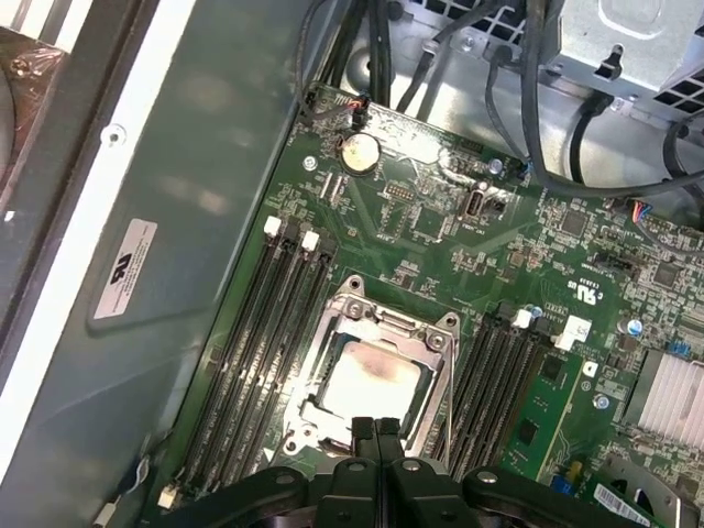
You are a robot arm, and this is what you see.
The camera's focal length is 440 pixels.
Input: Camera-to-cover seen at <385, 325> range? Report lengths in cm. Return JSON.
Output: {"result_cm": 23.0}
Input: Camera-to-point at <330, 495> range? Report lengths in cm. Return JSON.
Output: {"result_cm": 9.6}
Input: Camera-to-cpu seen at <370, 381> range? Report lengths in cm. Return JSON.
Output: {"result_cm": 22.7}
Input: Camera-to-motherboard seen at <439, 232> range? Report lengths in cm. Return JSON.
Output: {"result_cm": 23.7}
